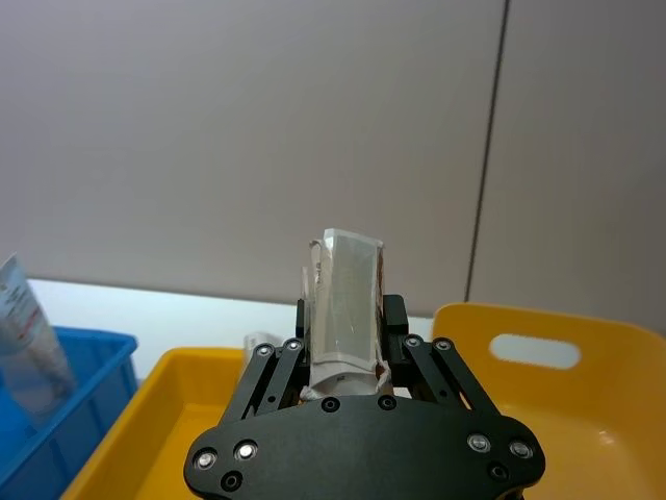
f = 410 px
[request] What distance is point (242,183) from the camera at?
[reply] The depth is 0.537 m.
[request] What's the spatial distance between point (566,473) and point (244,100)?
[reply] Straight line: 0.507 m.
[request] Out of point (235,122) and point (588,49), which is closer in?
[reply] Point (588,49).
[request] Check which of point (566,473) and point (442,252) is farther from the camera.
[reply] Point (442,252) is the farther one.
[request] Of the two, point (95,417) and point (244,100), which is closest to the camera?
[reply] Point (95,417), it seems.
